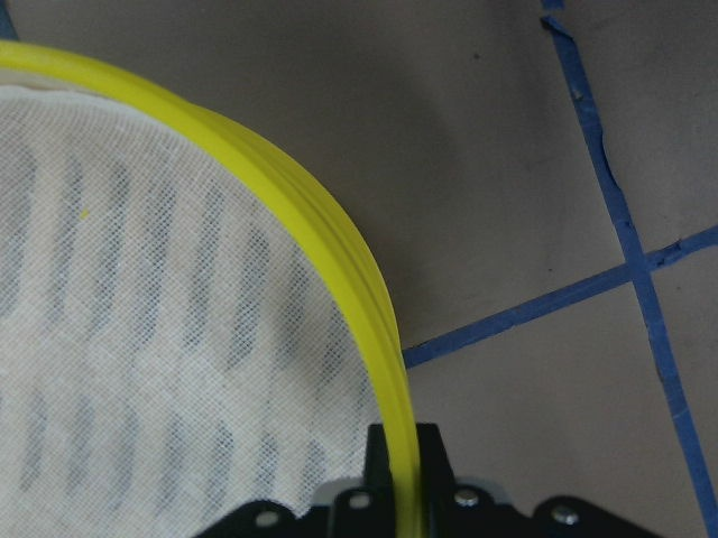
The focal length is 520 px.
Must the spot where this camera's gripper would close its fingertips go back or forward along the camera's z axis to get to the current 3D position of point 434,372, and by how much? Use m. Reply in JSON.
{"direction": "forward", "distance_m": 0.107}

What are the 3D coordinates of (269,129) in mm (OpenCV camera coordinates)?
(-43, -66, 248)

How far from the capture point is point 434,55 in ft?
0.815

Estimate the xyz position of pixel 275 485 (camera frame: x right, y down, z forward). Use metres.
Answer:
(-0.028, 0.072, 0.173)

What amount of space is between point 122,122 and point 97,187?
2.3cm

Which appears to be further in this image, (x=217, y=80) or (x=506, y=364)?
(x=506, y=364)

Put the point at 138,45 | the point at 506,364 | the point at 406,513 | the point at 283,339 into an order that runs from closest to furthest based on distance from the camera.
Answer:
the point at 406,513 < the point at 283,339 < the point at 138,45 < the point at 506,364

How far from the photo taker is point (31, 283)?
0.537 feet

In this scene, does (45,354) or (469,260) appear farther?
(469,260)

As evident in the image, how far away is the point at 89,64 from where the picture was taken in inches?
4.82

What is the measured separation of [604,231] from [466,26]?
0.122m

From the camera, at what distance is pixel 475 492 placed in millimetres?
114

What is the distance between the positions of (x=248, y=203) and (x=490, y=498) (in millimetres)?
103

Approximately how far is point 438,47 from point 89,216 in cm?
17.4

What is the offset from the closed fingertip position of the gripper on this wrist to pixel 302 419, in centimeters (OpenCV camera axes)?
(-3.1, -0.9, 0.9)

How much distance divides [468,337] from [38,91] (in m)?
0.207

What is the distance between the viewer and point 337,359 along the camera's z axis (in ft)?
0.539

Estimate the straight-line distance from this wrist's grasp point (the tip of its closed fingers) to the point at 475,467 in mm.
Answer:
133

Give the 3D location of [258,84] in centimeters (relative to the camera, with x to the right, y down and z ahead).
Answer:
(-4.8, -8.7, 24.5)

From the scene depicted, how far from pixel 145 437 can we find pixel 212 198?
82 millimetres

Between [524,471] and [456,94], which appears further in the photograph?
[524,471]

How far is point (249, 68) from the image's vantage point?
24.4 cm

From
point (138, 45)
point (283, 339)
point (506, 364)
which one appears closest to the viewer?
point (283, 339)

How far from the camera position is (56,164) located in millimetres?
155

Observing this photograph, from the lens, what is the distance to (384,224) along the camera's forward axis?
0.257 m

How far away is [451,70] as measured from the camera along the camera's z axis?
0.250m

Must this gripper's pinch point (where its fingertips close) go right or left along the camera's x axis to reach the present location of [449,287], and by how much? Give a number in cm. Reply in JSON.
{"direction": "right", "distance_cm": 3.2}
